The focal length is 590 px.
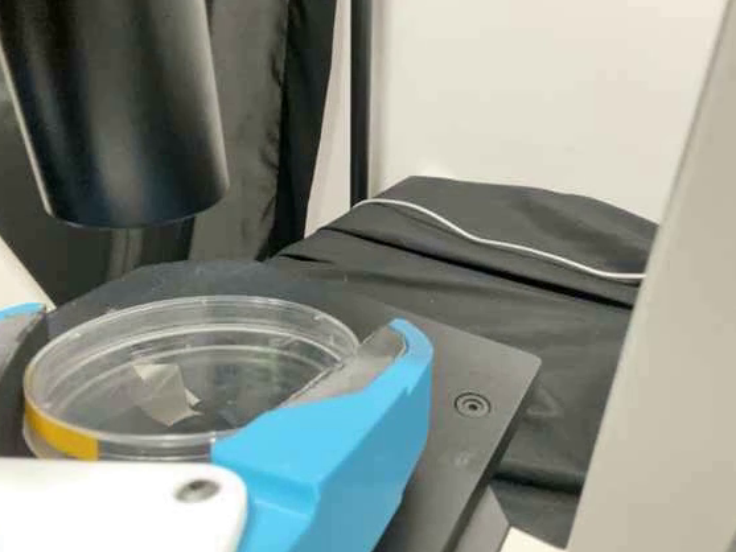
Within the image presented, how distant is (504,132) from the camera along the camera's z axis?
77.0 cm

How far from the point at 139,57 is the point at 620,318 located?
572 mm

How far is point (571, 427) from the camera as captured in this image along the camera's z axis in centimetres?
45.2

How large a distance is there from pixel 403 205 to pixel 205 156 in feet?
2.09

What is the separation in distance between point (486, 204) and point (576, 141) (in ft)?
0.43

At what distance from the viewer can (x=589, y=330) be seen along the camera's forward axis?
580 mm

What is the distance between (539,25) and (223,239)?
0.57m

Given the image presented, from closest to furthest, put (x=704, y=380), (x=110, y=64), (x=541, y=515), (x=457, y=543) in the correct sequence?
(x=704, y=380) → (x=110, y=64) → (x=457, y=543) → (x=541, y=515)

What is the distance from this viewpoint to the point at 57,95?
118 millimetres

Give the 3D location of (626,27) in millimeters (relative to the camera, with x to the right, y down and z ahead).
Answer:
(280, -269, 641)

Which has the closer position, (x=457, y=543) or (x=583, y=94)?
(x=457, y=543)

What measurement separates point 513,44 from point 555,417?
465 mm

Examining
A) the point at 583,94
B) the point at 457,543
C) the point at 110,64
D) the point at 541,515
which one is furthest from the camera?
the point at 583,94

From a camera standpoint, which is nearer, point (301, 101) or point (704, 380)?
point (704, 380)

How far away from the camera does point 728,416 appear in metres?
0.08

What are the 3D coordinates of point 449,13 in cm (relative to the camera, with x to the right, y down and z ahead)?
(10.1, -32.2, 73.5)

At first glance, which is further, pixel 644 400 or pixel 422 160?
pixel 422 160

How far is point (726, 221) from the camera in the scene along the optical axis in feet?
0.23

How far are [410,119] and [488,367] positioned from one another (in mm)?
650

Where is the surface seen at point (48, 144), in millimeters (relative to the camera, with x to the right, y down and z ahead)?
(-65, -27, 124)

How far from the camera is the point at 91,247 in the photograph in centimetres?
82.0

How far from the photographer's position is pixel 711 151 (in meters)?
0.07

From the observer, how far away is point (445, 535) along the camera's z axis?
0.16 meters
